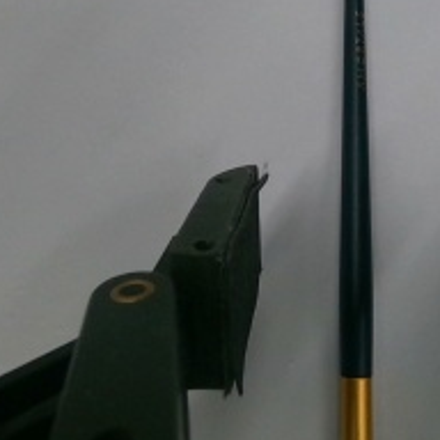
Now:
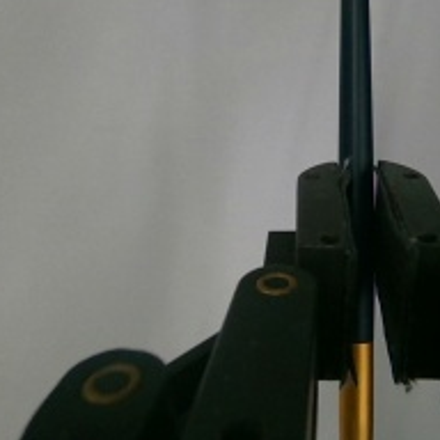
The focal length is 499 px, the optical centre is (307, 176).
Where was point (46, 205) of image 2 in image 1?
out of view
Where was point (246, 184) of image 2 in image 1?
out of view
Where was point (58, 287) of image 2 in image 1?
out of view
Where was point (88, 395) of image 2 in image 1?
on the gripper
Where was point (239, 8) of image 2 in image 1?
out of view
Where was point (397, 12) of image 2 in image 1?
out of view
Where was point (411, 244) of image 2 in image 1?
on the gripper
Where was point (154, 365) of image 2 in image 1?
on the gripper
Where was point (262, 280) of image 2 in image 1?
on the gripper
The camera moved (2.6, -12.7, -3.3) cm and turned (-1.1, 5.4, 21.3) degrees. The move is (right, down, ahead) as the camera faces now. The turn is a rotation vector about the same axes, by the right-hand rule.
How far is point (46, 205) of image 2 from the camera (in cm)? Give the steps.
Match in image 1: out of view, so can't triangulate
Depth ≈ 18.3 cm
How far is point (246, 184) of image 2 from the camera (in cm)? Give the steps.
Match in image 1: out of view, so can't triangulate
Depth ≈ 18.8 cm
